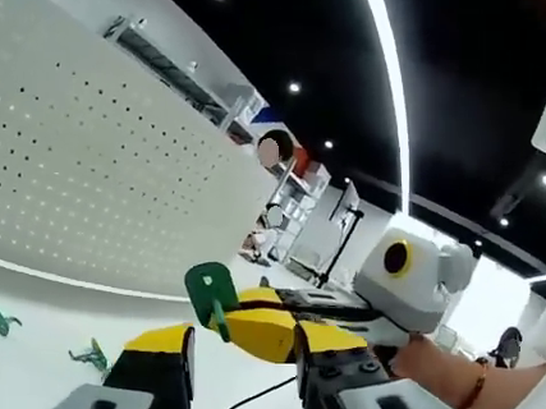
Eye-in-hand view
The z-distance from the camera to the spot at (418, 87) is 8.2 feet.
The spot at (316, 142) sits 17.4 feet from the camera.
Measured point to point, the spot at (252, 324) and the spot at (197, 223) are 1.4 feet apart.
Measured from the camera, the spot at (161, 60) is 7.0 feet away.
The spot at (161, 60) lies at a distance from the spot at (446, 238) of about 20.1 feet.
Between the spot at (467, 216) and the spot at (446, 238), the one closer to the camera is the spot at (467, 216).
